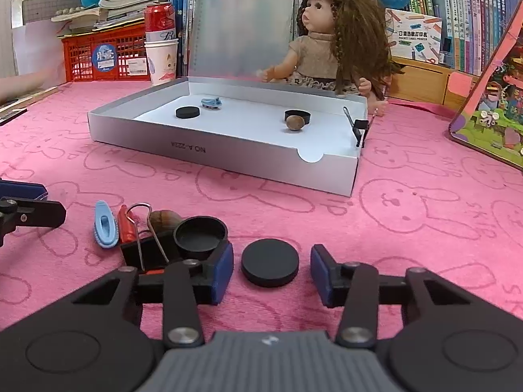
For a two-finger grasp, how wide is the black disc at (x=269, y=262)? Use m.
0.030 m
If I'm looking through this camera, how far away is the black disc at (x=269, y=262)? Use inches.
6.0 in
